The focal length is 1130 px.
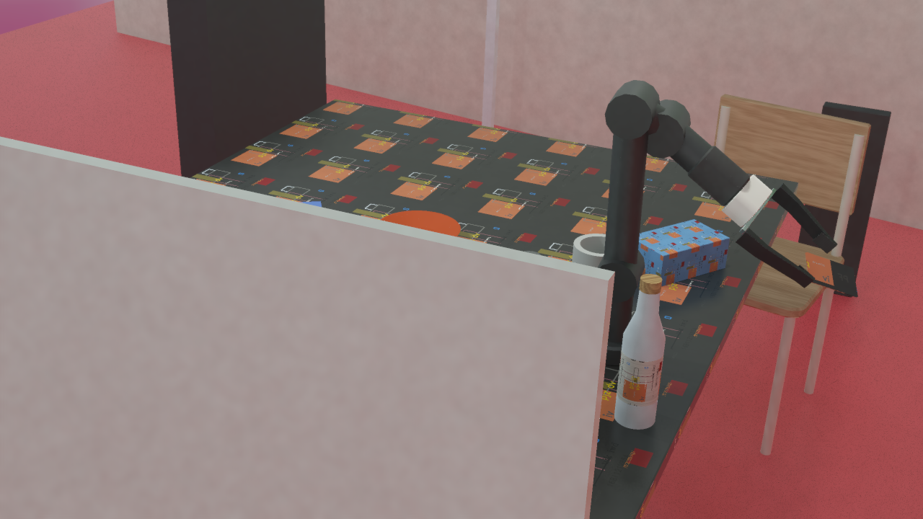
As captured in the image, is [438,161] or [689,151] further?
[438,161]

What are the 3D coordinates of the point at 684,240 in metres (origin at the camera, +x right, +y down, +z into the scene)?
(0.412, -0.035, 2.080)

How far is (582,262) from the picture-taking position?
2.065 metres

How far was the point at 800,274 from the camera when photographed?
1.622m

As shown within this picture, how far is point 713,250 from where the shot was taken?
208.6cm

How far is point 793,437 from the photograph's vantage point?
3179mm

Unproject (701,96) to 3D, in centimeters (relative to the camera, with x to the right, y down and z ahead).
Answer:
(103.0, -69.8, 483.8)

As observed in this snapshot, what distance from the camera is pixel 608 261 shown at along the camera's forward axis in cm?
173.3

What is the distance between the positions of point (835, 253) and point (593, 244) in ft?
4.357

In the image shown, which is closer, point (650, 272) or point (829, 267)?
point (829, 267)

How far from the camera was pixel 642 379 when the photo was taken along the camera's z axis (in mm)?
1600

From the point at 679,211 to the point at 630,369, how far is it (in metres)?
0.832

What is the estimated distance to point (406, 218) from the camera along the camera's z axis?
7.371 ft

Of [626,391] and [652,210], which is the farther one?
[652,210]

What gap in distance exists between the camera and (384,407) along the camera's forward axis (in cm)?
117.0

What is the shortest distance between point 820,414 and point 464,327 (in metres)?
2.468

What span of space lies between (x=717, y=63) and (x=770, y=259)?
3.290 metres
